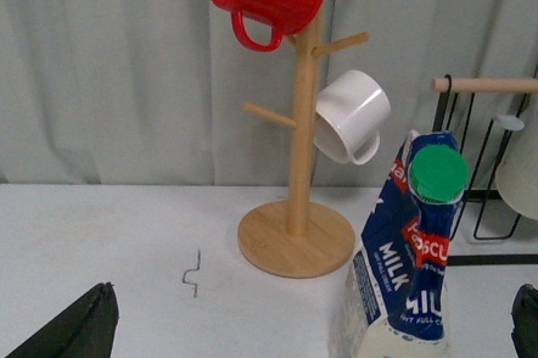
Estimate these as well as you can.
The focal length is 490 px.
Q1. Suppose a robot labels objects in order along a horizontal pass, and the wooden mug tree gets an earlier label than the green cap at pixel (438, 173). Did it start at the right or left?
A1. Left.

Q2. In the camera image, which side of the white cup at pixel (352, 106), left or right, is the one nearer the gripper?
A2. Left.

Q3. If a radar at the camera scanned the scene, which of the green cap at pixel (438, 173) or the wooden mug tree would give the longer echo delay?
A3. The wooden mug tree.

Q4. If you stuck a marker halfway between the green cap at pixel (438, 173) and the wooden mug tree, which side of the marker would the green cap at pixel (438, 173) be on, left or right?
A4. Right.

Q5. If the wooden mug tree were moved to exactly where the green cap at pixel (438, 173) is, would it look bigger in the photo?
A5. Yes.

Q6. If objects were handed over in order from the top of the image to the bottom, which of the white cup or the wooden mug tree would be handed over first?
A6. The white cup.

